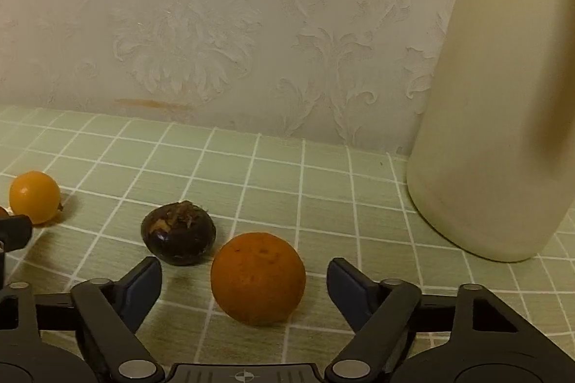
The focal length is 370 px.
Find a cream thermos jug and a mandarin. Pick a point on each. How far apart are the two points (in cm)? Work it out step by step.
Cream thermos jug: pixel (527, 74), depth ≈ 13.9 cm
Mandarin: pixel (258, 277), depth ≈ 14.7 cm
Offset across the image ≈ 16.7 cm
Depth offset = 14.7 - 13.9 = 0.8 cm
Distance = √(offset across the image² + depth offset²) = √(16.7² + 0.8²) = 16.7 cm
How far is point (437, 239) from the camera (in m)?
0.217
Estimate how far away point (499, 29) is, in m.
0.147
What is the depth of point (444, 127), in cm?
20.3
